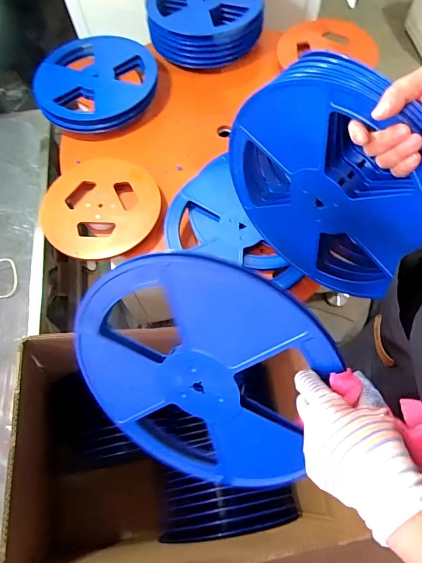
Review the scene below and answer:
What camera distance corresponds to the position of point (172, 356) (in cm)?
42.9

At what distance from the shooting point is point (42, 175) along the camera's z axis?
99.4cm

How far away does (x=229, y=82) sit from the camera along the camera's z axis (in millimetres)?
1091

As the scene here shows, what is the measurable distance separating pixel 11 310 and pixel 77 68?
2.156ft

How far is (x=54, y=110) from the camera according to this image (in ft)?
3.069

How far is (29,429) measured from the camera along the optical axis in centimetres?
73.0

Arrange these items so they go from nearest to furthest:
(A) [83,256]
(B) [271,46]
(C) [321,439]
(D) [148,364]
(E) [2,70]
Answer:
(C) [321,439], (D) [148,364], (A) [83,256], (B) [271,46], (E) [2,70]

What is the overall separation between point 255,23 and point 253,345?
3.083 ft

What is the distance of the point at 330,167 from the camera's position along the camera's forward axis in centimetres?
47.0

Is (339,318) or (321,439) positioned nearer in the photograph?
(321,439)

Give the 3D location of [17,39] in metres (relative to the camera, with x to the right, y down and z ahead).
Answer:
(-0.836, -1.046, 1.625)

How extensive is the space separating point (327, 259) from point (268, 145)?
0.225m

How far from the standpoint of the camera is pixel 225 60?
1.040 m

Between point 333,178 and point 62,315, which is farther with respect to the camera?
point 62,315

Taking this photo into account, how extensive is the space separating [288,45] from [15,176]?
0.835 metres

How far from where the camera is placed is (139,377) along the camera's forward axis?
459 mm

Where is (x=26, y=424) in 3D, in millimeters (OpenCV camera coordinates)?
(-358, 277, 731)

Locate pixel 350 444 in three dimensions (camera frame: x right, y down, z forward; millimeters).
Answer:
(119, 139, 321)

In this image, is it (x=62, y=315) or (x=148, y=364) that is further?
(x=62, y=315)

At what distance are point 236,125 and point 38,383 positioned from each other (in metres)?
0.620

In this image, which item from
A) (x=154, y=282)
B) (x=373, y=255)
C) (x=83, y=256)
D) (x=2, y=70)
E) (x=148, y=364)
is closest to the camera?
(x=154, y=282)

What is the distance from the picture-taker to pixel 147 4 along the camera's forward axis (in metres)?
1.012

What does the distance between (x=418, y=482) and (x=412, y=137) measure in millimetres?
300
